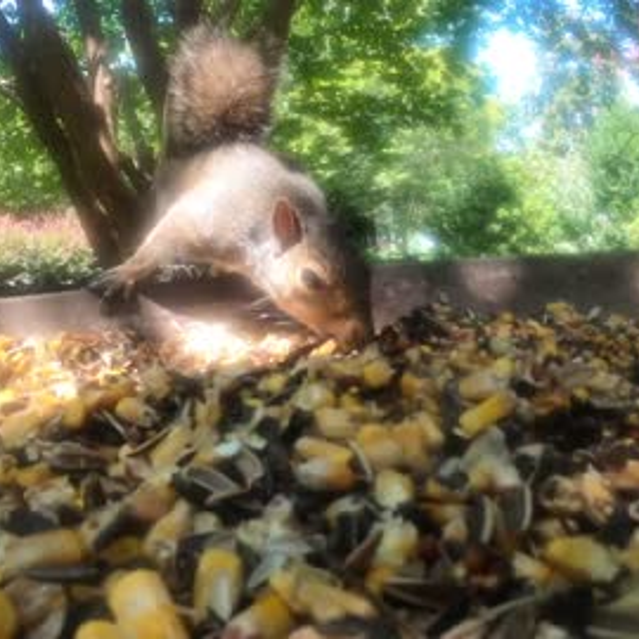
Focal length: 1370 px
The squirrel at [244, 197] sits 74.0 cm from the camera.
